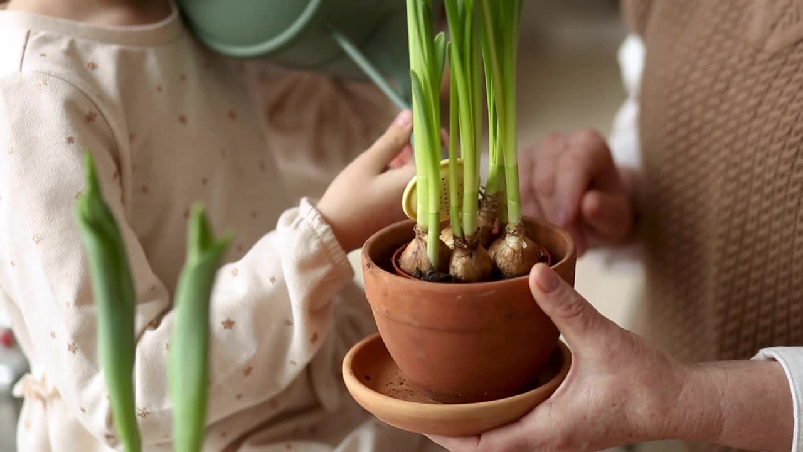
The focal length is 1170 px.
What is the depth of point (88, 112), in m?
0.889
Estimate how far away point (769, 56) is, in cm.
91.6
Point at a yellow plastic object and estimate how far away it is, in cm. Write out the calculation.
Position in the image: (444, 194)
Edges: (404, 210), (462, 175)
Apparent span = √((462 − 404)² + (210 − 175)²) = 68 px
Actual span ≈ 4.4 cm
Depth = focal length × actual span ÷ apparent span = 1170 × 4.4 ÷ 68 = 75.7 cm
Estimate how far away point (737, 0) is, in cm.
94.5
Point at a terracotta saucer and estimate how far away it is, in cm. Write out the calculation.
Position in the image: (428, 412)
Edges: (346, 385), (547, 398)
Apparent span = √((547 − 346)² + (398 − 385)²) = 201 px
Actual span ≈ 12.4 cm
Depth = focal length × actual span ÷ apparent span = 1170 × 12.4 ÷ 201 = 72.2 cm
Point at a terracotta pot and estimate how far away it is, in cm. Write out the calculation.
Position in the image: (463, 322)
Edges: (370, 304), (556, 339)
Apparent span = √((556 − 370)² + (339 − 304)²) = 189 px
Actual span ≈ 11.5 cm
Depth = focal length × actual span ÷ apparent span = 1170 × 11.5 ÷ 189 = 71.2 cm
